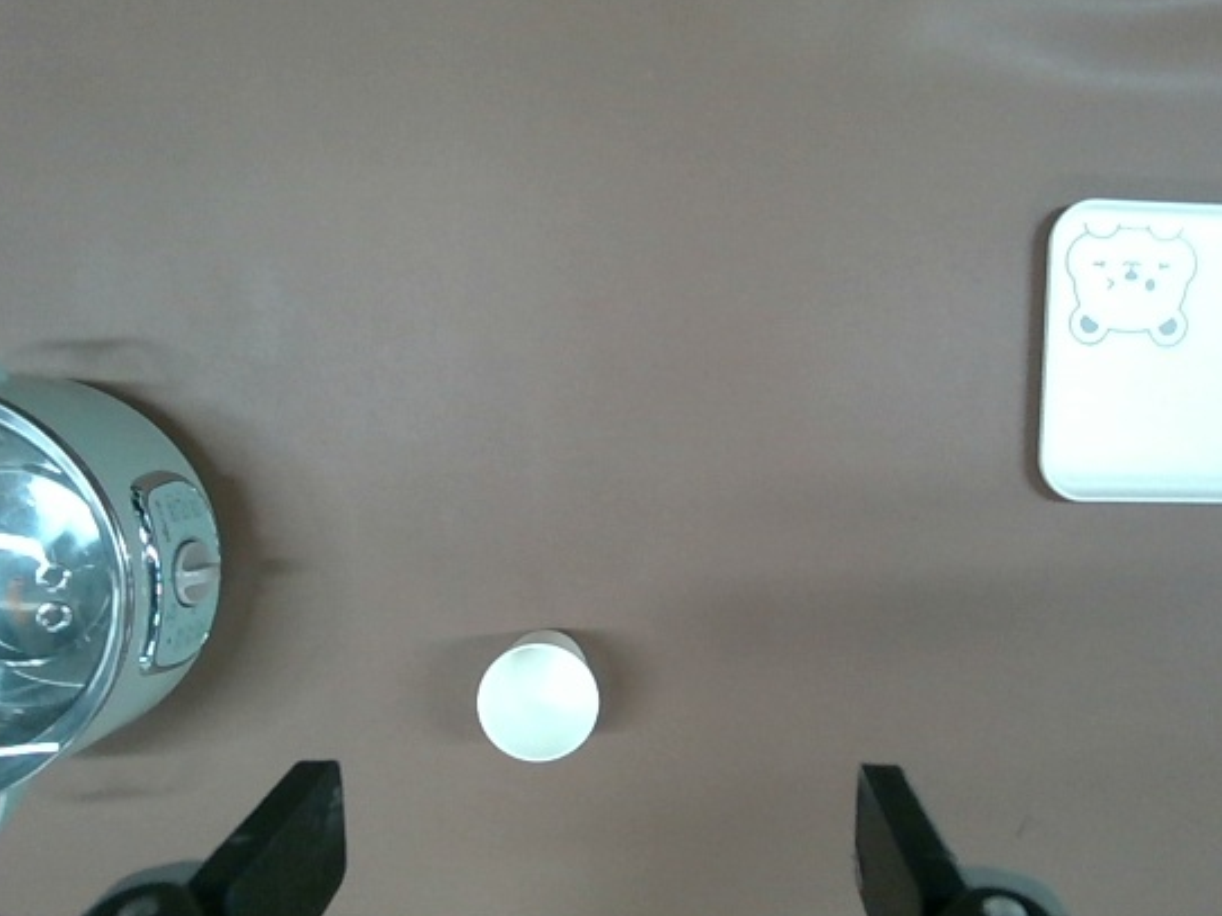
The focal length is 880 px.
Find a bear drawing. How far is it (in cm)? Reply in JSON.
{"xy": [1130, 275], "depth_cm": 64.7}
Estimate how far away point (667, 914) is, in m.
0.66
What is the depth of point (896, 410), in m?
0.64
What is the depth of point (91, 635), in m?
0.51
